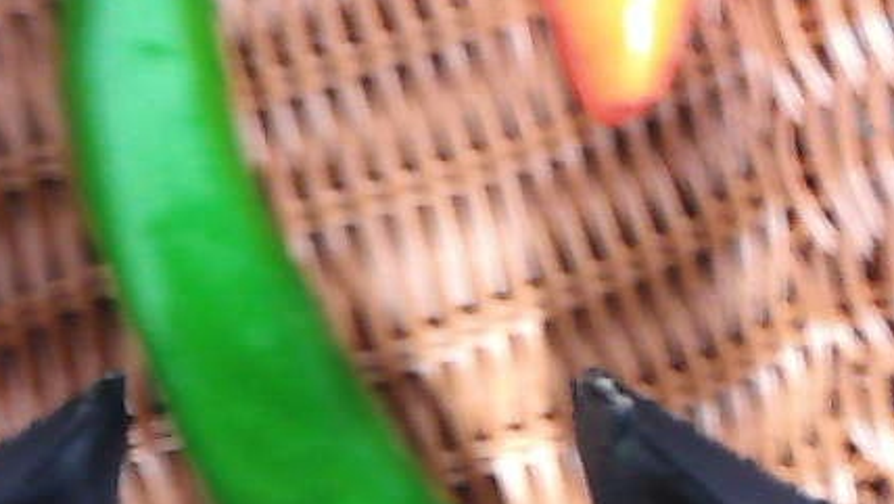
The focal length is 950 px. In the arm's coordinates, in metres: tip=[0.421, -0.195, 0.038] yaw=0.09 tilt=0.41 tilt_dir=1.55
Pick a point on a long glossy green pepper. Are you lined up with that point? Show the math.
Long glossy green pepper: at (220, 335)
Where the gripper would land: (353, 404)
Gap right in the image ≈ -0.017 m
Gap up in the image ≈ 0.011 m
Image right, in the arm's axes = (cos(yaw), sin(yaw)) = (cos(0.09), sin(0.09)) = (0.996, 0.090)
Image up, in the arm's axes = (-sin(yaw), cos(yaw)) = (-0.090, 0.996)
Move = gap right · image right + gap up · image up = -0.017 · (0.996, 0.090) + 0.011 · (-0.090, 0.996) = (-0.018, 0.009) m
Target = tip + move = (0.421, -0.195) + (-0.018, 0.009) = (0.403, -0.186) m
Length of the move = √((-0.018)² + 0.009²) = 0.02012 m
Lined up (within 0.02 m)? 0.02012 ≥ 0.02, so no
